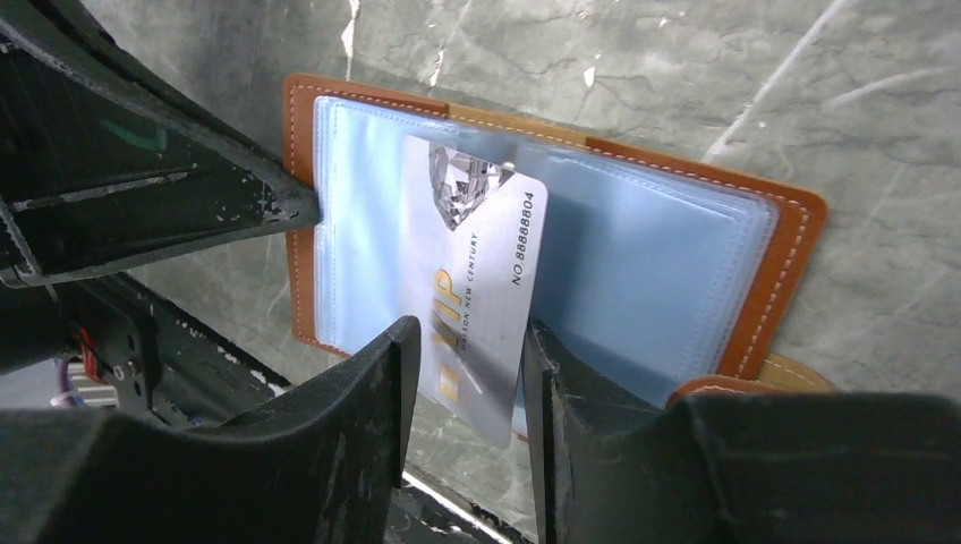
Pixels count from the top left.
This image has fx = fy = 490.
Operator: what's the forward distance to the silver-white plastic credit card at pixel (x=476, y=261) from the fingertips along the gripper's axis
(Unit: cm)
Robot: 1.0
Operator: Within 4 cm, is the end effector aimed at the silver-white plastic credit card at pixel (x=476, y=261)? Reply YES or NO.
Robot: YES
